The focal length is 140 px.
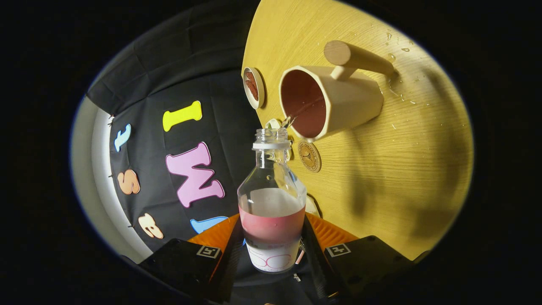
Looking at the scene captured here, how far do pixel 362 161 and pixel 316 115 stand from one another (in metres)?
0.13

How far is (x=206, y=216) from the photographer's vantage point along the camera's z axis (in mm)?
629

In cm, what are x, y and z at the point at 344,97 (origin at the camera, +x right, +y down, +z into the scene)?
(5.6, -5.5, 9.1)

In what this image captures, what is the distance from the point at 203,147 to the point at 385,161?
2.511 ft

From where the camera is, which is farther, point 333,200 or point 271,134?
point 333,200

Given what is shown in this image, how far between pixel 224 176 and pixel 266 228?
0.64 metres

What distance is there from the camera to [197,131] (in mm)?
690

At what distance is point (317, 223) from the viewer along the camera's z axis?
0.363 ft

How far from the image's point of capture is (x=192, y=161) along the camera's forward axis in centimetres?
66.0

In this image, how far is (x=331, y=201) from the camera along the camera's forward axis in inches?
13.34

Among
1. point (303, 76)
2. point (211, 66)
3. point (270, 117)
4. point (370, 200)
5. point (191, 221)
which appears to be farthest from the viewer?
point (211, 66)

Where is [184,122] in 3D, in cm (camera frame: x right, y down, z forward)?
(-54.0, -24.7, 68.4)

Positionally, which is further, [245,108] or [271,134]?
[245,108]

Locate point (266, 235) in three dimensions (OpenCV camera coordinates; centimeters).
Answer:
(-0.7, 7.1, 9.4)

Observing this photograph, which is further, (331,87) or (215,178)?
(215,178)

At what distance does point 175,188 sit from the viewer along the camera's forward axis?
621mm

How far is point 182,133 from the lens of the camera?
0.67 meters

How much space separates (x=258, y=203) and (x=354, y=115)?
0.12 m

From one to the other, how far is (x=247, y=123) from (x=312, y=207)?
0.59 metres

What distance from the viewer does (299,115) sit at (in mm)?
154

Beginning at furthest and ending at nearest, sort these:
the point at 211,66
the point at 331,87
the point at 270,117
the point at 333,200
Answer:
the point at 211,66 > the point at 270,117 > the point at 333,200 > the point at 331,87

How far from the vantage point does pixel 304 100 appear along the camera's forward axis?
0.15 meters

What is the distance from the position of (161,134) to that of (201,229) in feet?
2.30
